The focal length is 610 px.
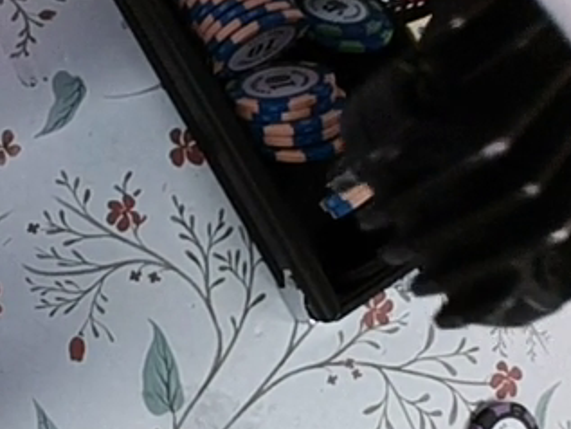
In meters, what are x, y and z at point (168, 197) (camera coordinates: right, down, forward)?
(-0.042, -0.006, 0.218)

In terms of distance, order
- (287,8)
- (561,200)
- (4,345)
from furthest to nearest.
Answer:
(287,8) > (4,345) > (561,200)

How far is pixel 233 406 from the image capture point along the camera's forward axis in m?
0.208

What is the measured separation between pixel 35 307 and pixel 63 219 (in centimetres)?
3.2

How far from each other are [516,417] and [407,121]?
0.739 feet

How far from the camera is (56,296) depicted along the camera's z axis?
19.5cm

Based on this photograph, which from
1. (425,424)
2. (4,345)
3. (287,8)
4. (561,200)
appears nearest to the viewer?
(561,200)

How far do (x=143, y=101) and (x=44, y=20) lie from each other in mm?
52

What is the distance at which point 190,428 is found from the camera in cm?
20.0

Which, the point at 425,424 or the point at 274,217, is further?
the point at 425,424

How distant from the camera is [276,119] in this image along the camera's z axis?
0.672 ft

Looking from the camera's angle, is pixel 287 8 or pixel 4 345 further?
pixel 287 8

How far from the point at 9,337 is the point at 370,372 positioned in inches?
5.26

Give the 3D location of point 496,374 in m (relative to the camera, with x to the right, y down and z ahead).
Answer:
(0.094, 0.069, 0.254)

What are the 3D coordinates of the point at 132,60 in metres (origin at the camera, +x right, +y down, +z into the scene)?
(-0.058, -0.060, 0.227)

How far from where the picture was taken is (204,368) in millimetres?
207

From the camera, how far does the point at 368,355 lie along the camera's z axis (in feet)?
0.762

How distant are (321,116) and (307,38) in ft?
0.139

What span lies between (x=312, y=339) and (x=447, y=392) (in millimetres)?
66

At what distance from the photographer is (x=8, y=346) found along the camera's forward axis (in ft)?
0.604

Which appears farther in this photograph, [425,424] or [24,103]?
[425,424]

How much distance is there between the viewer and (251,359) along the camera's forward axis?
0.704 ft

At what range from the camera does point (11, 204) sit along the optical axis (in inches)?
7.73
